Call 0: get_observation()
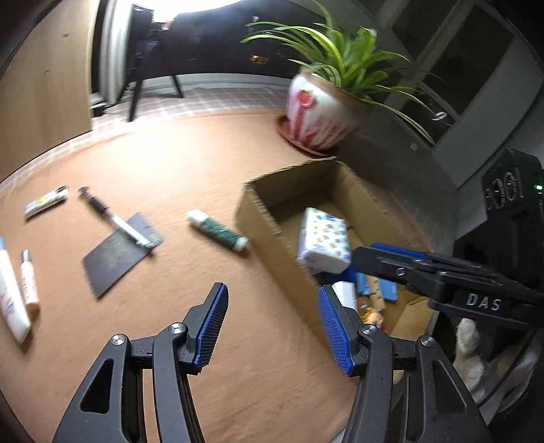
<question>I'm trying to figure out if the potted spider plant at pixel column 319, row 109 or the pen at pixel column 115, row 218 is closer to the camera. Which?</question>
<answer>pen</answer>
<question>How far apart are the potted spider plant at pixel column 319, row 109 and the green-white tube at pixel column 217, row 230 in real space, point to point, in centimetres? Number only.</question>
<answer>25.3</answer>
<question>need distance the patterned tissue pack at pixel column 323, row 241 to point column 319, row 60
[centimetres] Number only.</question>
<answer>31.1</answer>
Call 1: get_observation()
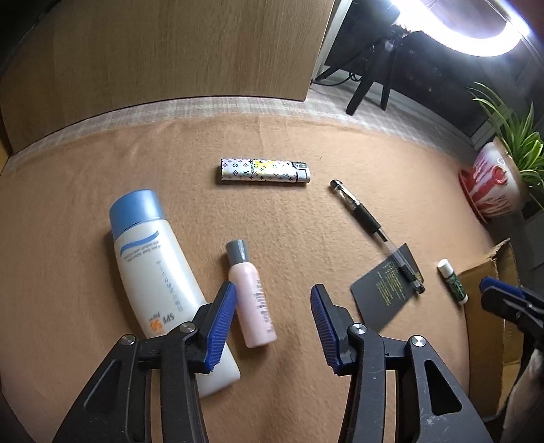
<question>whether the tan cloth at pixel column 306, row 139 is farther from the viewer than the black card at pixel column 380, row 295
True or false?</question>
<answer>True</answer>
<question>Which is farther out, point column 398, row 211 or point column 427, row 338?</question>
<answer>point column 398, row 211</answer>
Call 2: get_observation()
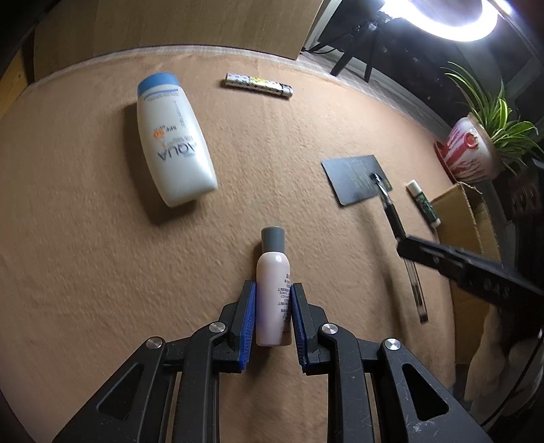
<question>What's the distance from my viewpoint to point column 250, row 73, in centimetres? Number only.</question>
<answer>22.0</answer>
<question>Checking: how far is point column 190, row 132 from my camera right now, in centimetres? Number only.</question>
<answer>12.8</answer>
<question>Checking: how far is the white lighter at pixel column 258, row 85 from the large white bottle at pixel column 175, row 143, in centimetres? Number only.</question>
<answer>14.3</answer>
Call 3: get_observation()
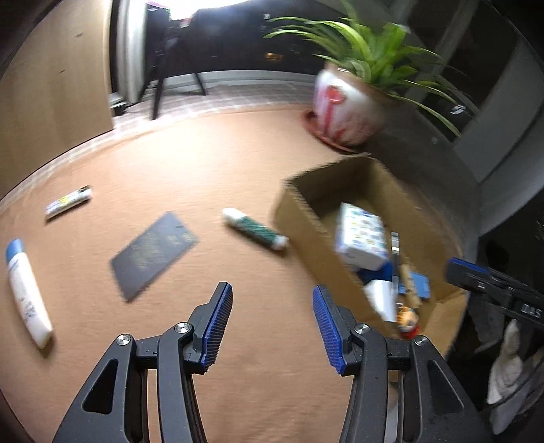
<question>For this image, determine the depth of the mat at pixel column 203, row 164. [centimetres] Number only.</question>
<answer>26.6</answer>
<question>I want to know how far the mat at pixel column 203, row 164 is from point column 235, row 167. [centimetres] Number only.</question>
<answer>4.4</answer>
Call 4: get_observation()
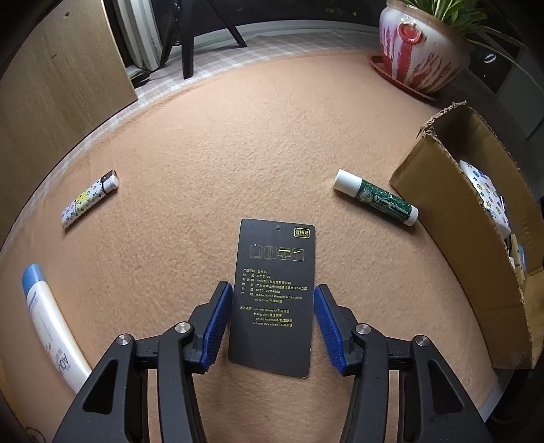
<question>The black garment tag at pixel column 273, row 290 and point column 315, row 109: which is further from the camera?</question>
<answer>point column 315, row 109</answer>
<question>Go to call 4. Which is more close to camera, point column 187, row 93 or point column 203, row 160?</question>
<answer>point column 203, row 160</answer>
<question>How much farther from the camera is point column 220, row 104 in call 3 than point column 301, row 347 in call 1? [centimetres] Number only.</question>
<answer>23.4</answer>
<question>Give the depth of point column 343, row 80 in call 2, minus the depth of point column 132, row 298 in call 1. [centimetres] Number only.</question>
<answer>22.0</answer>
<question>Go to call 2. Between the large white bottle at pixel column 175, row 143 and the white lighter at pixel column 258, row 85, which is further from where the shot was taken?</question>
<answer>white lighter</answer>
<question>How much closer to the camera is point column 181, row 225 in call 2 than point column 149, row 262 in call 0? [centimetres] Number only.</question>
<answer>6.0</answer>
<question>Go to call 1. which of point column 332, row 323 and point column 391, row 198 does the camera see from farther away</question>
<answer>point column 391, row 198</answer>
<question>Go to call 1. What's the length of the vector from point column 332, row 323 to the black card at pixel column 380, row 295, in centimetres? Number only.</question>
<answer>11.1</answer>
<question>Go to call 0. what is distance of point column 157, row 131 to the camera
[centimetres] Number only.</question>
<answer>28.7</answer>
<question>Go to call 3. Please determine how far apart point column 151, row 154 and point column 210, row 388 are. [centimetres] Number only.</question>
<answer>30.1</answer>
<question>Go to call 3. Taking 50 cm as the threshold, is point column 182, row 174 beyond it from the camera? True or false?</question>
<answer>False</answer>
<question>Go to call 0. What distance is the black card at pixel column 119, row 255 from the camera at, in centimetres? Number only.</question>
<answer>17.6</answer>
